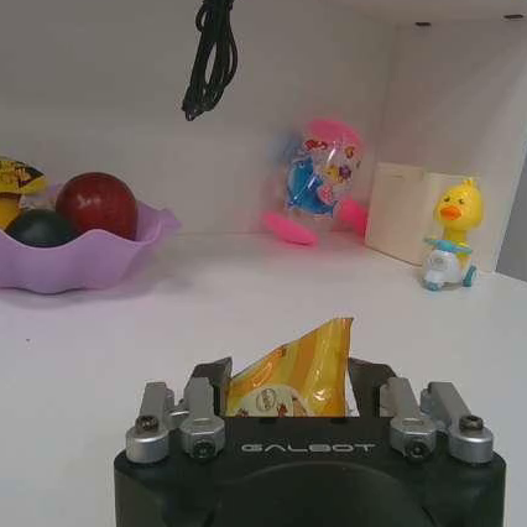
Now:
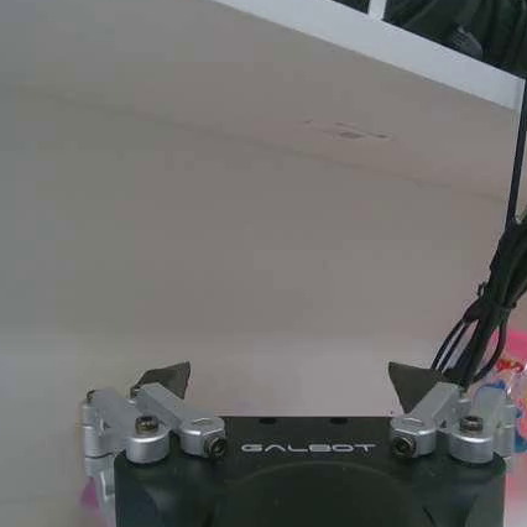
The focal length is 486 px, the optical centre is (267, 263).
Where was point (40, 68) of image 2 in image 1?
out of view
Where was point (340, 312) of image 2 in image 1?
[165, 93]
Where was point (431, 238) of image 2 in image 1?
[253, 30]
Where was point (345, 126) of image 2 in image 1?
out of view
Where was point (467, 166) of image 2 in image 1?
out of view
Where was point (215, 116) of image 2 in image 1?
out of view
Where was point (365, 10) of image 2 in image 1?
out of view
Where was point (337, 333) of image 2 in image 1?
[162, 113]
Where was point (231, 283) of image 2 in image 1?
[49, 54]
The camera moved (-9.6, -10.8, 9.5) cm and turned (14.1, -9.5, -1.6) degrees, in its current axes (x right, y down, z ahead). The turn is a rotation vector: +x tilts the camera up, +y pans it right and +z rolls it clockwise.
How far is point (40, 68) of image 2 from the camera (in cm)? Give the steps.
Match in image 1: out of view, so can't triangulate
Depth by eye ≈ 30.1 cm
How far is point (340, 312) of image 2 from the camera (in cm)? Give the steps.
Match in image 1: (165, 93)
Lens distortion: small
Without the rotation = (165, 93) rotated by (-14.1, 9.5, 1.6) degrees = (253, 220)
Disparity in y = 220 − 312 = -92 px
Pixels from centre = 220 − 263 = -43 px
Depth = (focal length × move down − pixels from centre × move ahead) ÷ disparity = (486 × (-10.8) − (-43) × 9.5) ÷ (-92) = (-5248.8 − (-408.5)) ÷ (-92) = -4840.3 ÷ (-92) = 52.6 cm
